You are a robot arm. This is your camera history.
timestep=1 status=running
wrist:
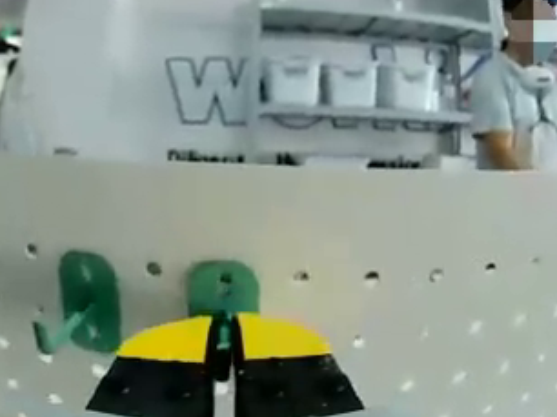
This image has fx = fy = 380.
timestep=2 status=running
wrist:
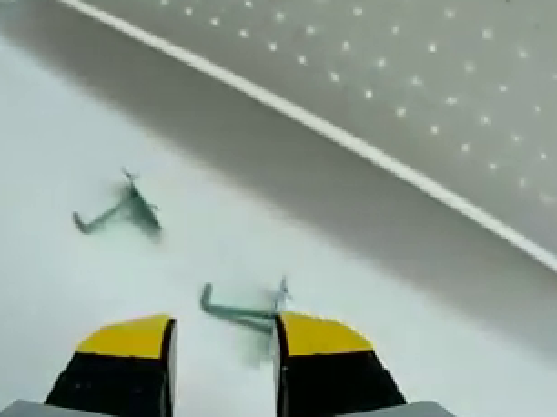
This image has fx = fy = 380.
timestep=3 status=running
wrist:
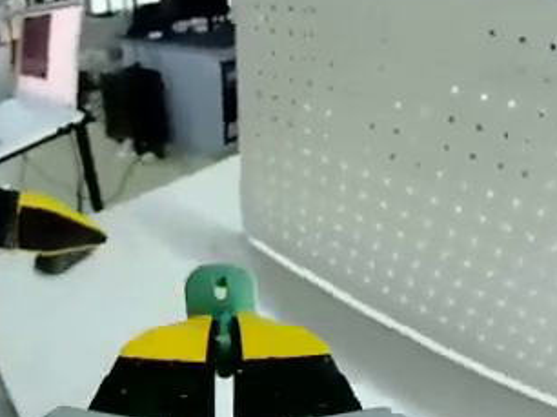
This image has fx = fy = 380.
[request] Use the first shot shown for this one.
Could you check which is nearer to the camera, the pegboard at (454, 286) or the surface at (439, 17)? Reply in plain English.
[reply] The pegboard at (454, 286).
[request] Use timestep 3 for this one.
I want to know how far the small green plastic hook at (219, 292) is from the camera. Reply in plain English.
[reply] About 0.13 m from the camera.
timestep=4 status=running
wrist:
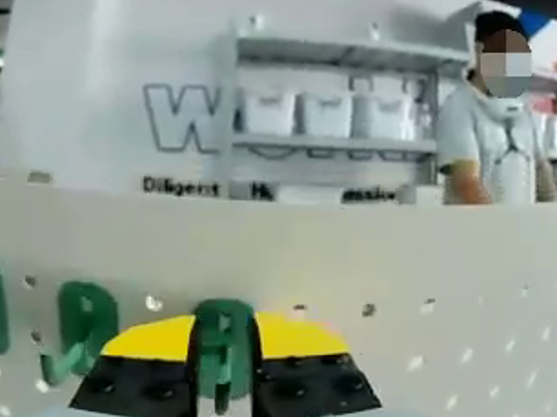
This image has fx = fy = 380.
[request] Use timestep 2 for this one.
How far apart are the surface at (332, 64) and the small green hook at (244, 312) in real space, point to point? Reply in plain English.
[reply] The distance is about 0.17 m.
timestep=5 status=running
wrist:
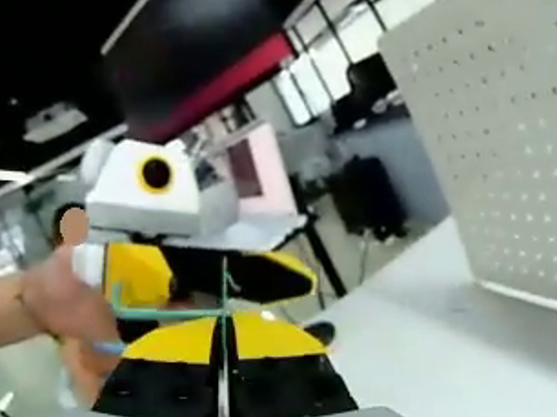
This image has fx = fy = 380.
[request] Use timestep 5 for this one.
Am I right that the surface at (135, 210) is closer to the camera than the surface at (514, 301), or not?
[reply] Yes
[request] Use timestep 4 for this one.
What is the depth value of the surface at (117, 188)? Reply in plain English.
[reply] Maybe 2.52 m.
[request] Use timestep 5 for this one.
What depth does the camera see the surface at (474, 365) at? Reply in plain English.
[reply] Its depth is about 0.38 m.
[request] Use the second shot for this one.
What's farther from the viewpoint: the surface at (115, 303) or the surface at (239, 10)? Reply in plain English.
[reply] The surface at (239, 10) is farther.
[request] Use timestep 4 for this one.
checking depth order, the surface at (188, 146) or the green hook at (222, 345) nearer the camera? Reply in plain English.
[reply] The nearer one is the green hook at (222, 345).
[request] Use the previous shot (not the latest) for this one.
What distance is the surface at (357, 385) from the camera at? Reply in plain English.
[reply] 0.08 m, roughly.
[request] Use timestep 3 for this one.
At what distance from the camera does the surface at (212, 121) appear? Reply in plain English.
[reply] Close to 2.43 m.
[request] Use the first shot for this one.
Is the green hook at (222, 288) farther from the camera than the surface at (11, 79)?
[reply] No
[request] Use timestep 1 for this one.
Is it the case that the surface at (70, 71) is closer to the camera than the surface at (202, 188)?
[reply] No
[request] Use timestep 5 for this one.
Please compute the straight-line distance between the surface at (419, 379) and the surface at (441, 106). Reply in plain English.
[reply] Just about 0.32 m.
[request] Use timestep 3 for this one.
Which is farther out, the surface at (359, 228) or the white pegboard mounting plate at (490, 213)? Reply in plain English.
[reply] Farther: the surface at (359, 228)
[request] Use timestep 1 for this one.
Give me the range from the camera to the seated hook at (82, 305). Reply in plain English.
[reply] Roughly 0.13 m.
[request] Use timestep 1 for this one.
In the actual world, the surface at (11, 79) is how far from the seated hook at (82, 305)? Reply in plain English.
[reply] Somewhere around 2.66 m.
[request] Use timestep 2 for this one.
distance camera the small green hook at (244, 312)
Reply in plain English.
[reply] The small green hook at (244, 312) sits about 0.19 m away.
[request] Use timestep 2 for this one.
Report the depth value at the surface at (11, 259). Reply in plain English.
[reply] It's 0.17 m away.
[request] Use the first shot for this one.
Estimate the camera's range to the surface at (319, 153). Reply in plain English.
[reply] Estimated at 2.59 m.
